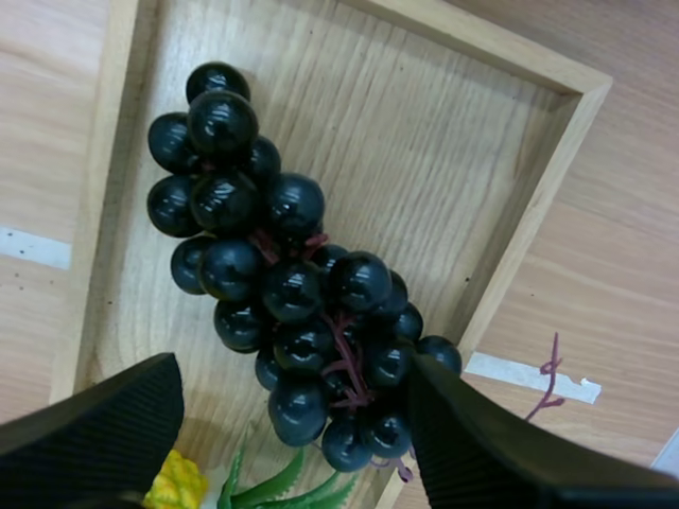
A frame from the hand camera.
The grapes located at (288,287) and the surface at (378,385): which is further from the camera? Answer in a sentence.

The surface at (378,385) sits farther back.

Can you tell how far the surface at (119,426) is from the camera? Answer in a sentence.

It's about 85mm away.

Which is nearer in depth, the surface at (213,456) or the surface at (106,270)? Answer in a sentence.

The surface at (106,270) sits closer.

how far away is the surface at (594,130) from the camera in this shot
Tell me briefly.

Looks like 167mm.

